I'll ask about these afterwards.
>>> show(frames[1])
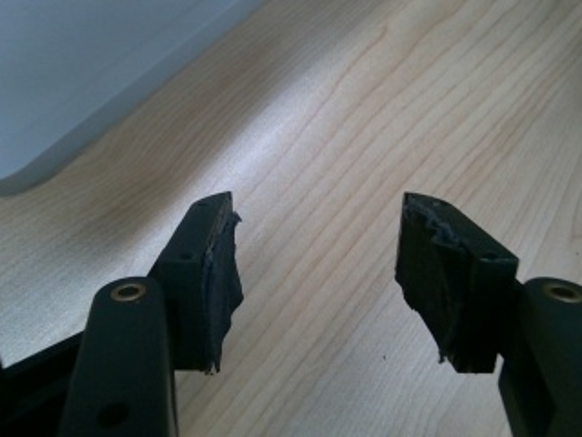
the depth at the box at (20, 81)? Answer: 5.3 in
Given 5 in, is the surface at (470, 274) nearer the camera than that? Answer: yes
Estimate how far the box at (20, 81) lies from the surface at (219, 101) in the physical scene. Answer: 2.8 in
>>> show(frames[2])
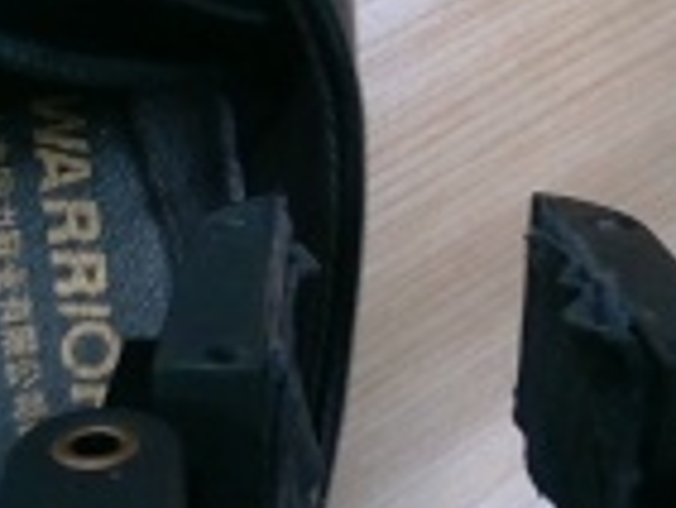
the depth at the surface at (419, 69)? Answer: 7.9 in
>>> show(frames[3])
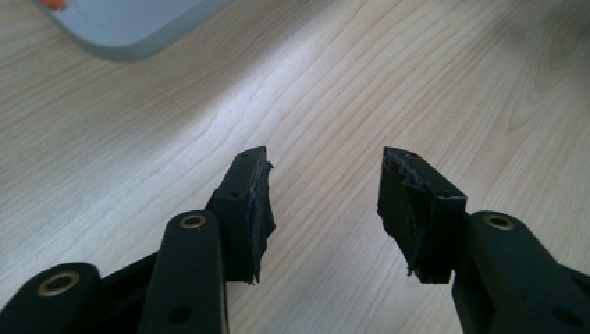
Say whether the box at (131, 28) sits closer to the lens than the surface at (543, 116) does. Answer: yes
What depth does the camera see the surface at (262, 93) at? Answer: 6.1 in
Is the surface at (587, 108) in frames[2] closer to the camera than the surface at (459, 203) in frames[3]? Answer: no
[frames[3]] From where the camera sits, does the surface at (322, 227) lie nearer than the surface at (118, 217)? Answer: no
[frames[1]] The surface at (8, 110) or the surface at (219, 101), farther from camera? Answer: the surface at (219, 101)
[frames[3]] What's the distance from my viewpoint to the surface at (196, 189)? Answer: 5.4 in
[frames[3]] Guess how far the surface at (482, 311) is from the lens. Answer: 2.6 in
